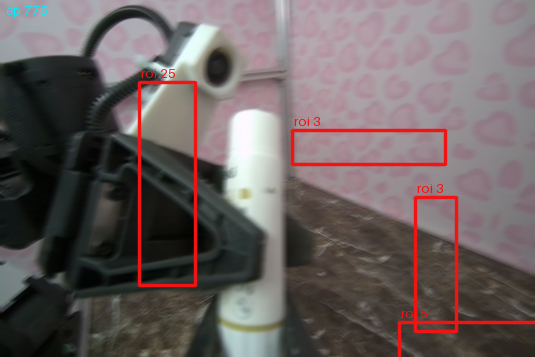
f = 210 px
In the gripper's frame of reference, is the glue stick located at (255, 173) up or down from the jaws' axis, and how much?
up 4.9 cm
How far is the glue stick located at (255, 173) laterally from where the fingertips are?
right 0.4 cm
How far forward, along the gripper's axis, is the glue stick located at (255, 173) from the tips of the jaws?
about 0.9 cm
